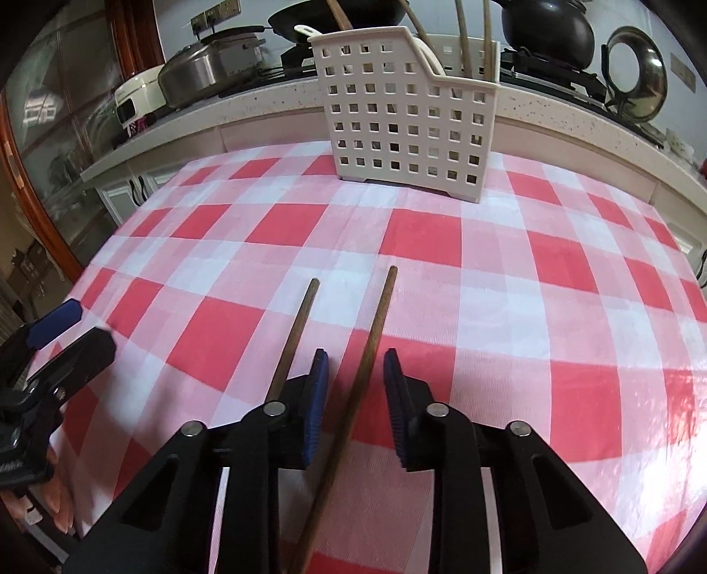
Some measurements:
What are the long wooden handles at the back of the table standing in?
They are standing in a pale basket with square holes.

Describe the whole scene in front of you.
A table covered with a red, pink and white checked cloth stands in a kitchen, with two thin brown sticks lying on it between and beside black gripper jaws. A pale perforated basket holding utensils sits at the far side of the table. Behind it is a counter with pots, a pan and a stove, and part of another black gripper shows at the left edge.

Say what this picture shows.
It shows black gripper jaws over two brown sticks on a checked tablecloth in a kitchen.

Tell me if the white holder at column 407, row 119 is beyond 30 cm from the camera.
no

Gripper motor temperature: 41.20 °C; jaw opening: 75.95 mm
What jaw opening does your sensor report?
The reported jaw opening is 75.95 mm.

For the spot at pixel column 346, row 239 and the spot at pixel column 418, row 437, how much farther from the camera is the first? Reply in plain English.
Looks like 12.5 cm.

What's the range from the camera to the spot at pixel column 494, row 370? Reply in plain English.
12.1 cm from the camera.

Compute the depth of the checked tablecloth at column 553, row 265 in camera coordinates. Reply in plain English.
It's about 16.0 cm away.

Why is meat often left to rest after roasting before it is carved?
Resting helps the meat hold on to more of its juices when it is cut.

